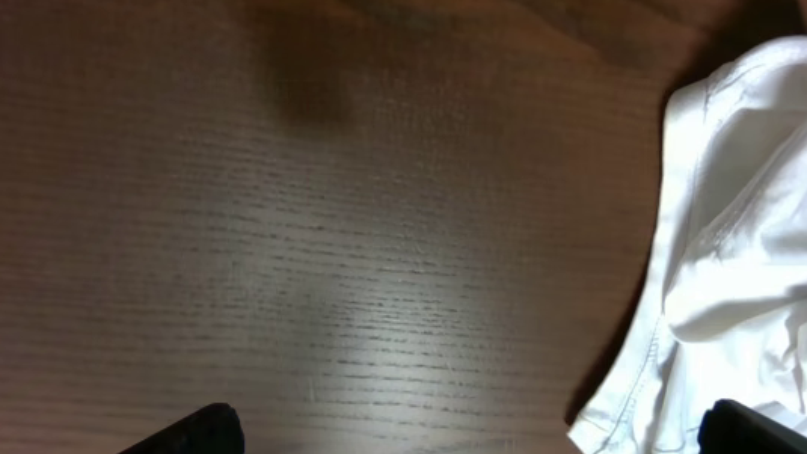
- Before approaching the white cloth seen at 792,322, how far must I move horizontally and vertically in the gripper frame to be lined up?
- Move 0.153 meters right and 0.059 meters down.
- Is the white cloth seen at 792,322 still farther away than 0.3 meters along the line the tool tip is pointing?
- No.
